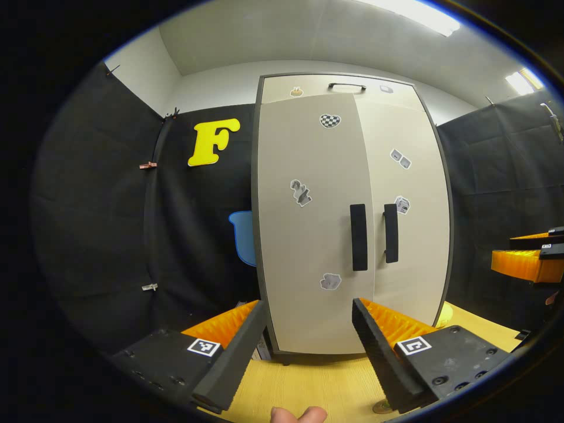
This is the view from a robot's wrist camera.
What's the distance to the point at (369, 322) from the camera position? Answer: Estimated at 9.3 cm.
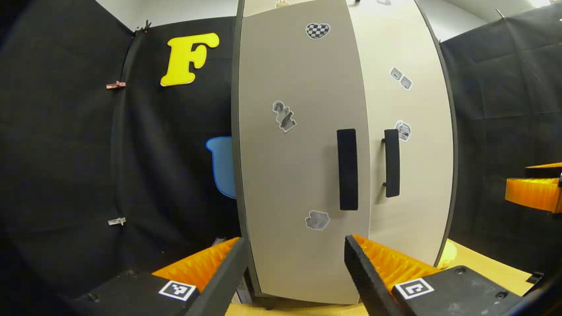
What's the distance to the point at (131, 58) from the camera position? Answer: Estimated at 82.5 cm.
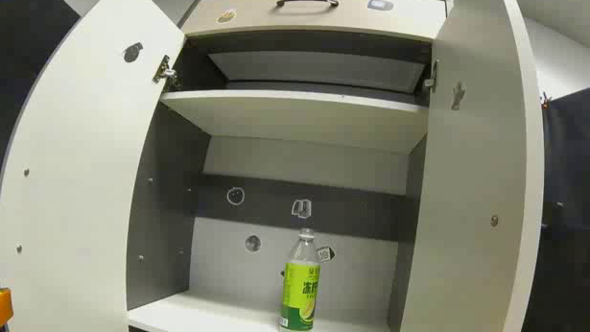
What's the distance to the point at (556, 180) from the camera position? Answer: Estimated at 83.1 cm.
